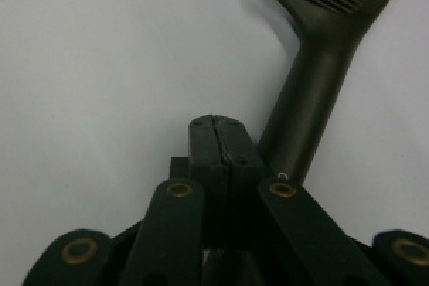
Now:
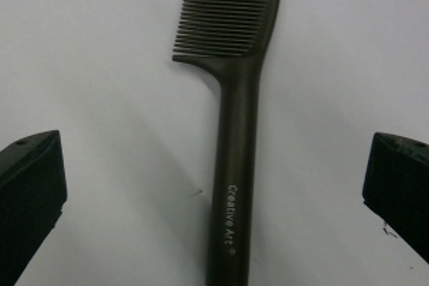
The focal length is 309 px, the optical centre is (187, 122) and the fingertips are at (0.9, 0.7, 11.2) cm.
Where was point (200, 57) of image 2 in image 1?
out of view
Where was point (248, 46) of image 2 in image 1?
[353, 7]
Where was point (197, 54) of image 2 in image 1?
out of view
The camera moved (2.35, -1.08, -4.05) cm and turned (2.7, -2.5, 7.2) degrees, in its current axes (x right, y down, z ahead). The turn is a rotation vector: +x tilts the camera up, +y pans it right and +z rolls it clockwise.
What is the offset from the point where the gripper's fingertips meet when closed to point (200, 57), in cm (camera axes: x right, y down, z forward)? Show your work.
In image 1: out of view, so can't triangulate
Depth by eye: about 15.5 cm
Right of the camera = (x - centre x) * depth / focal length = (200 - 187) * 15.5 / 309 = 0.7 cm
Down from the camera = (y - centre y) * depth / focal length = (57 - 122) * 15.5 / 309 = -3.3 cm
Offset = (right, down, depth) - fingertips = (0.7, -3.3, 15.5) - (0.9, 0.7, 11.2) = (-0.2, -4.0, 4.3) cm
Is that point where the fingertips would close? no
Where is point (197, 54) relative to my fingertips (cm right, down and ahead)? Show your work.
In image 1: out of view, so can't triangulate
Depth by eye: about 15.7 cm
Right of the camera = (x - centre x) * depth / focal length = (197 - 187) * 15.7 / 309 = 0.5 cm
Down from the camera = (y - centre y) * depth / focal length = (54 - 122) * 15.7 / 309 = -3.5 cm
Offset = (right, down, depth) - fingertips = (0.5, -3.5, 15.7) - (0.9, 0.7, 11.2) = (-0.4, -4.2, 4.5) cm
Is that point where the fingertips would close? no
